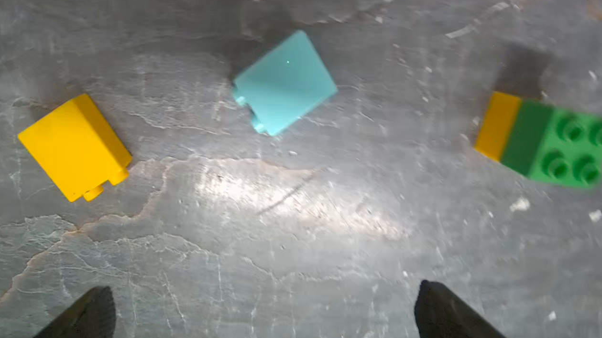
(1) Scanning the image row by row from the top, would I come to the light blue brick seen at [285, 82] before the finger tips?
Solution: yes
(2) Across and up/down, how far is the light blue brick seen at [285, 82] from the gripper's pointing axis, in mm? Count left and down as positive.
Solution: -9, -37
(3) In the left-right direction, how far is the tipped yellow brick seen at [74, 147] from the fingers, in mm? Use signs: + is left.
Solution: 90
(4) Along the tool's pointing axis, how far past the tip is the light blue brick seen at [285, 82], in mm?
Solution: 80
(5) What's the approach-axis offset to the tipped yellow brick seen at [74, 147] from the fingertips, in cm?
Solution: 6.8
